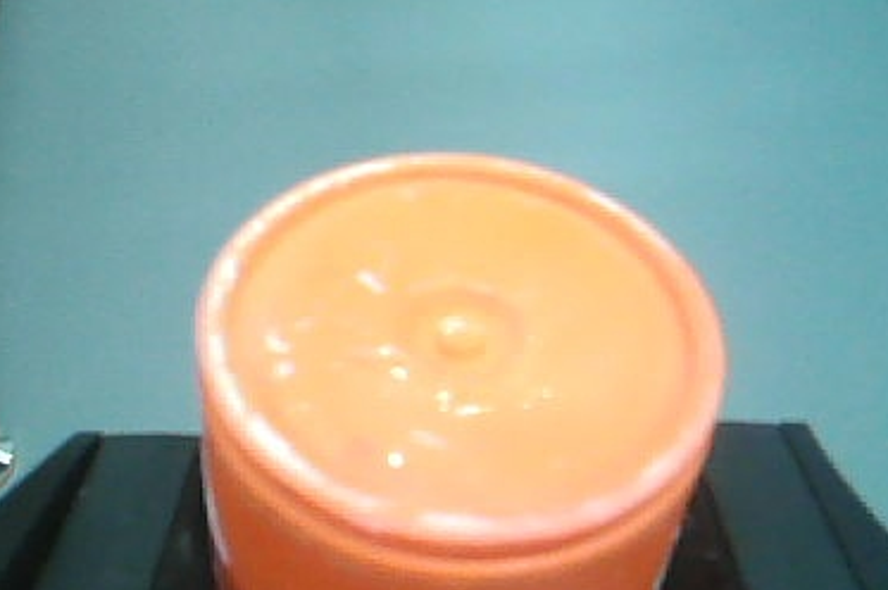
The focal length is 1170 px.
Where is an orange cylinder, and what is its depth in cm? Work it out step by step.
Pixel: (460, 362)
Edge pixels: (205, 473), (696, 473)
Apparent span = 696 - 205 = 491 px
Real span ≈ 4.1 cm
Depth = focal length × real span / apparent span = 1170 × 4.1 / 491 = 9.8 cm
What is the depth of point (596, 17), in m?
2.030
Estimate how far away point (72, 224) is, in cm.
161.4
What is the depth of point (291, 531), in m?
0.094
